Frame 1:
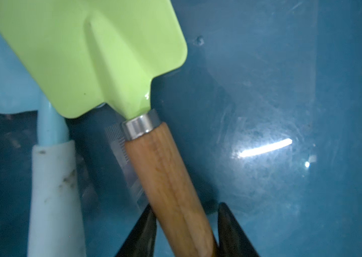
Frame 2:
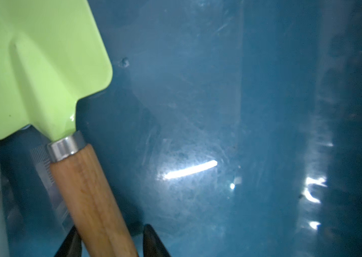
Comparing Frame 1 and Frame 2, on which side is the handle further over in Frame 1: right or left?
right

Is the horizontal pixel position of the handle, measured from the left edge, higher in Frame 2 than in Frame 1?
no

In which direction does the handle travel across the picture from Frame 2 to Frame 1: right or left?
right

